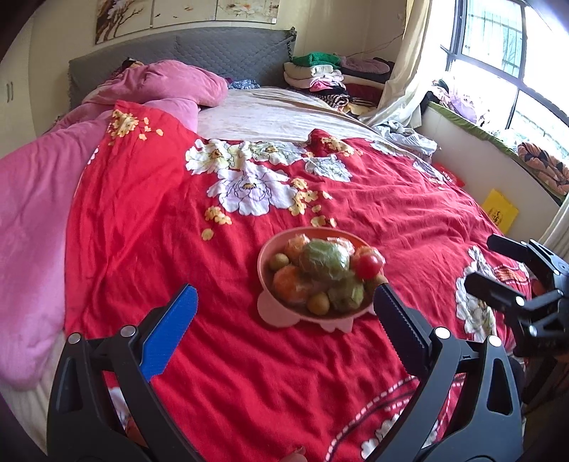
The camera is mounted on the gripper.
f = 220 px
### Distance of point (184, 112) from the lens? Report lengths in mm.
502

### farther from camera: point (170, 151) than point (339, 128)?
No

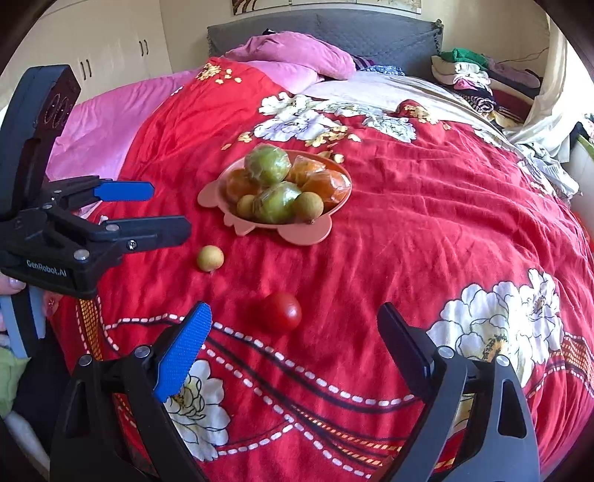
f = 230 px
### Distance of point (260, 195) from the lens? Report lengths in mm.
207

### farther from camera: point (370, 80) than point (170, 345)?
Yes

